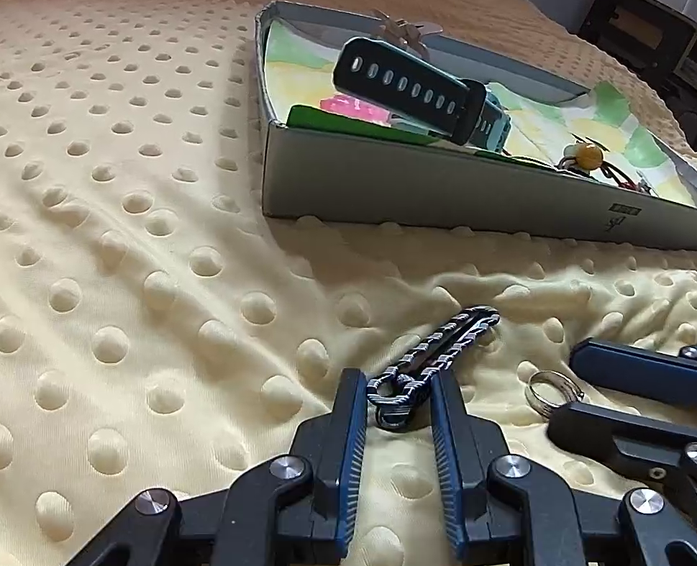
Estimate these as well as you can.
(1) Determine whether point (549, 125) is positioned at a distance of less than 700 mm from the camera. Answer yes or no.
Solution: Yes
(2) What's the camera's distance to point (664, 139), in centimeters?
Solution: 52.7 cm
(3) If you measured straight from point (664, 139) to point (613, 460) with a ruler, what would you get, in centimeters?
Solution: 64.4 cm
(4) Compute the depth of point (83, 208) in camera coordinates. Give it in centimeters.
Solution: 12.9 cm
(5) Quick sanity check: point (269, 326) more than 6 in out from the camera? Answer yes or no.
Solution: No
